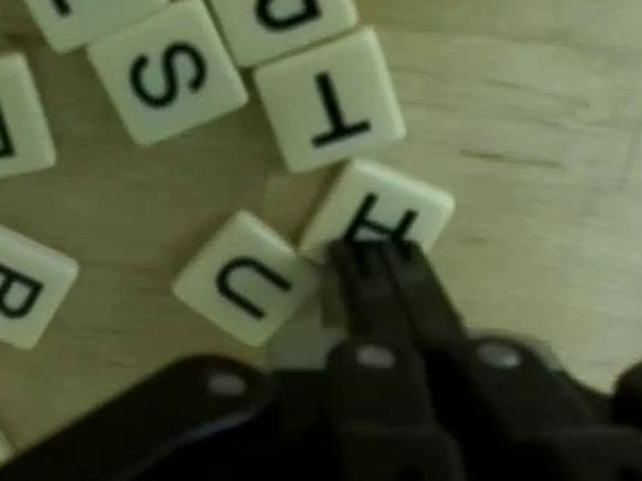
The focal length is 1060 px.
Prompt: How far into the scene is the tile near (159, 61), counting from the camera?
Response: 6.1 inches

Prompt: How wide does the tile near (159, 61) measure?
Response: 0.7 inches

